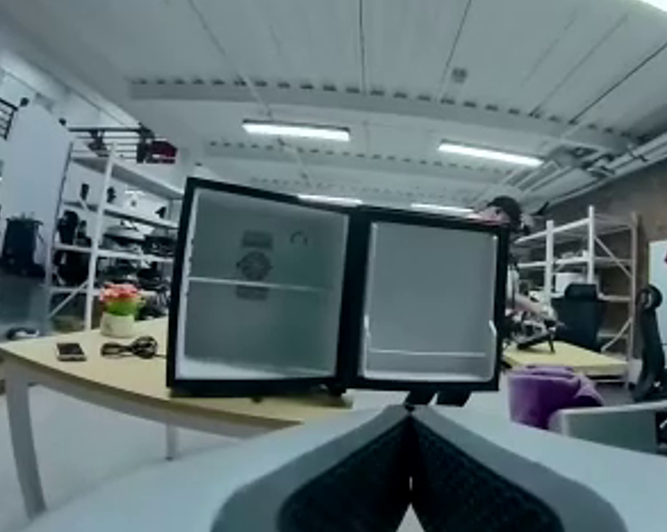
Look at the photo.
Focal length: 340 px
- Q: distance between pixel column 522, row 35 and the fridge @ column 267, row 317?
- ~2.48 m
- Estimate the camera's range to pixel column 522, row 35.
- ~1.87 m
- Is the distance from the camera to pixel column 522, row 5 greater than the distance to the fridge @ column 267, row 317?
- Yep
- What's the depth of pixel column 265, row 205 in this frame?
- ~0.82 m
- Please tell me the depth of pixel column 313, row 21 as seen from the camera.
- ~2.21 m
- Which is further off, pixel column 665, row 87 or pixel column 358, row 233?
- Pixel column 665, row 87
